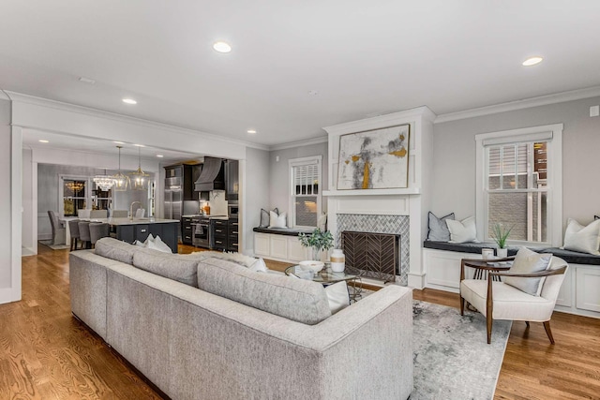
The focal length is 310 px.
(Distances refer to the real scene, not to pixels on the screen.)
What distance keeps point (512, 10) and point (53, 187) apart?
1147 centimetres

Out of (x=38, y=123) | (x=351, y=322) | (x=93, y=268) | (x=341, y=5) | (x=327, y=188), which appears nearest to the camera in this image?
(x=351, y=322)

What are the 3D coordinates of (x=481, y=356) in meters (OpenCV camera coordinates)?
(1.48, 1.28, 2.49)

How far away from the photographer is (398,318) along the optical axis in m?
1.72

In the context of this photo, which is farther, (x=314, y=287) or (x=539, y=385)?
(x=539, y=385)

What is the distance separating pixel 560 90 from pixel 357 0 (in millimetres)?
3175

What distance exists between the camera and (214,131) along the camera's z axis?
19.2 ft

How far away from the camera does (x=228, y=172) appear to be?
7.70m

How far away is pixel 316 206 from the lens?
646 cm

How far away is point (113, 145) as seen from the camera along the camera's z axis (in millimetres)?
7305

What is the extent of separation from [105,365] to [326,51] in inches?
124

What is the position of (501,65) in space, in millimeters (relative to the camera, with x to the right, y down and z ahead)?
(1982, -1331, 3010)

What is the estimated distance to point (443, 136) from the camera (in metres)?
4.71

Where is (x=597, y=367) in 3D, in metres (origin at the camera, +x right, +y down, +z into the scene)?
(2.30, 1.30, 2.36)

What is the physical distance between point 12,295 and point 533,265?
5.88m

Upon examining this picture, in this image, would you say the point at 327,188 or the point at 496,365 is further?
the point at 327,188

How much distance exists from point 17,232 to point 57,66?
7.51 ft

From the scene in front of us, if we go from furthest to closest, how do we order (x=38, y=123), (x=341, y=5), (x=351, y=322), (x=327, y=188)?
(x=327, y=188) > (x=38, y=123) > (x=341, y=5) > (x=351, y=322)

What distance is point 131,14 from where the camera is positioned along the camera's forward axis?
7.24ft

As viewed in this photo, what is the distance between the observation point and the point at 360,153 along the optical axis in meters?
4.92

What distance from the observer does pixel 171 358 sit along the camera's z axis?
1.82 m

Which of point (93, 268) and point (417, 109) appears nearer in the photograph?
point (93, 268)

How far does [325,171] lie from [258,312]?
4958 mm
